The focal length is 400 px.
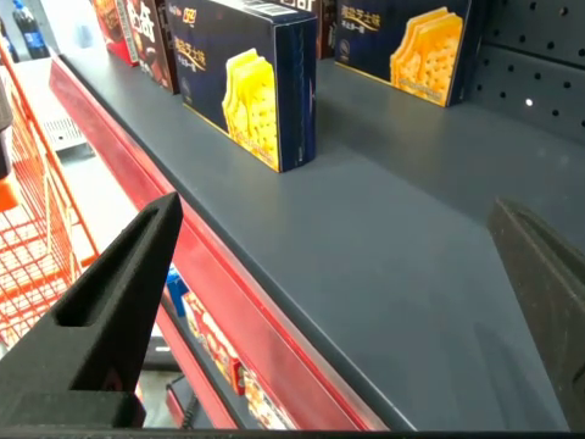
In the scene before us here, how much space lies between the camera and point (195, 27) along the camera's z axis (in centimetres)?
31.7

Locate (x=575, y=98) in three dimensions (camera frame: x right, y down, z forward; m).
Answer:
(0.249, -0.107, 0.340)

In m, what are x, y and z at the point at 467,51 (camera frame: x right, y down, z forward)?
(0.169, -0.162, 0.378)

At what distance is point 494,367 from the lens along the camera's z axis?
18.9 centimetres

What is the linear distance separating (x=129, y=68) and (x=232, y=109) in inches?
8.97

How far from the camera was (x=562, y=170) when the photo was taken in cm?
31.1

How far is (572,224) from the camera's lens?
26.3cm

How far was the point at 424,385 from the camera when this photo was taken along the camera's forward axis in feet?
0.598

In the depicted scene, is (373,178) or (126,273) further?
(373,178)

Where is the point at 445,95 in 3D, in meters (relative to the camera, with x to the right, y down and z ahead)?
(0.155, -0.125, 0.399)

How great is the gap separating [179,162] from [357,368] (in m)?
0.213

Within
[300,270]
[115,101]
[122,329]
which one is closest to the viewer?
[122,329]

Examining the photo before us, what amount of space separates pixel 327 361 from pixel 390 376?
30 millimetres

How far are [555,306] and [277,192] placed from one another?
0.219 m

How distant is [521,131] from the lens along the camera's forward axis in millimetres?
361

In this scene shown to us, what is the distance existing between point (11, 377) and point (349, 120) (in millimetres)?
345

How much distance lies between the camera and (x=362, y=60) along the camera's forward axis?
45.9cm

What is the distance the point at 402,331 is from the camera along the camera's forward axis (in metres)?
0.204

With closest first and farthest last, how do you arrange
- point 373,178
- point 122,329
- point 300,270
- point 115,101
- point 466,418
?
point 122,329
point 466,418
point 300,270
point 373,178
point 115,101

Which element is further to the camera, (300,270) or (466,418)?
(300,270)

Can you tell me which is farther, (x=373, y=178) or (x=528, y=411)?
(x=373, y=178)

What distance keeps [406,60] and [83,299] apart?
1.348 ft

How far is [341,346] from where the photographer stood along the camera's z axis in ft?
0.647
